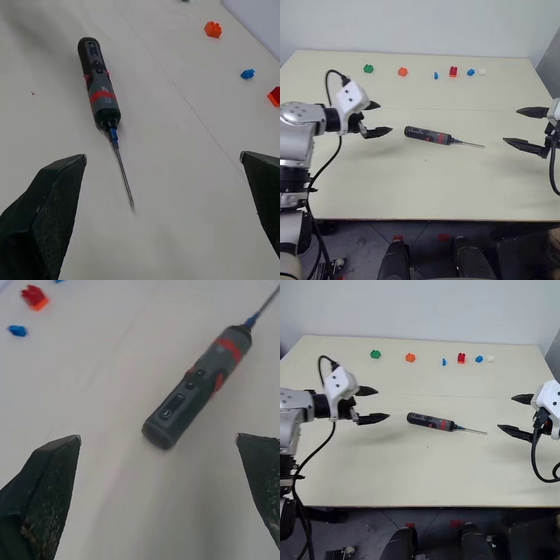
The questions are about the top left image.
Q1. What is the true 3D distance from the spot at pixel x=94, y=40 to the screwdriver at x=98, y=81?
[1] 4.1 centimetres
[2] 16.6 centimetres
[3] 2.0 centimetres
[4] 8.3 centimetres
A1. [4]

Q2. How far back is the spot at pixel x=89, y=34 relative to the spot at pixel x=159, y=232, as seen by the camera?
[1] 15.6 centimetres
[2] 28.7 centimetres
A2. [1]

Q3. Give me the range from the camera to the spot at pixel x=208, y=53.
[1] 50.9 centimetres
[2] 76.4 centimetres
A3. [1]

